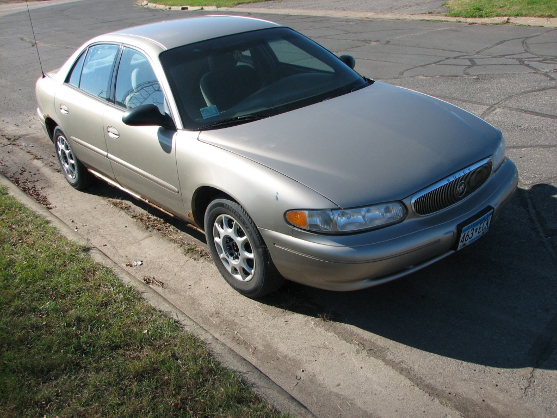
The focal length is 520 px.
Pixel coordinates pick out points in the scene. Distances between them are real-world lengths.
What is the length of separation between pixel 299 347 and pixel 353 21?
1379 centimetres

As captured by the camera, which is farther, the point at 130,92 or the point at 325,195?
the point at 130,92

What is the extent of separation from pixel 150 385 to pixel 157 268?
4.75ft

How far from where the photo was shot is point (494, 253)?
12.2ft

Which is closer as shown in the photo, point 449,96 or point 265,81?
point 265,81

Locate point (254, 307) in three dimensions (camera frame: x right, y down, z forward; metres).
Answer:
(-0.16, 0.67, 3.51)

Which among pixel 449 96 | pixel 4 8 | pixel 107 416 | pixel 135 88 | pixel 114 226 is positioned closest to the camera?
pixel 107 416

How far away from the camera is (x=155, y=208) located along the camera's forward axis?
5164 mm

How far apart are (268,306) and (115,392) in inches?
45.8

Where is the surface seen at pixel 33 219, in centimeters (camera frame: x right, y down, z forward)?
(-227, 10, 477)

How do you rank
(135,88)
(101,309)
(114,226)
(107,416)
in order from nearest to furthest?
(107,416), (101,309), (135,88), (114,226)

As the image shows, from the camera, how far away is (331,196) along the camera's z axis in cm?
287

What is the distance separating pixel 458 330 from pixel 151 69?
2.84 metres

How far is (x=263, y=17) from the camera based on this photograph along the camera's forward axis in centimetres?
1792

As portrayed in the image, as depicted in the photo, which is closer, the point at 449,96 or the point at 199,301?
the point at 199,301

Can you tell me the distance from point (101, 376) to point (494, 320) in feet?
7.52

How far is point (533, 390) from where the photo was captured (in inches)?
102

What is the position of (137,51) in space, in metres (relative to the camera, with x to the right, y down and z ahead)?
(-1.14, -1.26, 4.16)

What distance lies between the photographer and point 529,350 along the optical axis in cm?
284

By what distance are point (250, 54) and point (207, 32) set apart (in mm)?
418

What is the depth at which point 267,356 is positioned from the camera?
9.96 ft

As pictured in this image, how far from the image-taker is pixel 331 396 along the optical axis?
2.71 m

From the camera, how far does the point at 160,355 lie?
2.94m
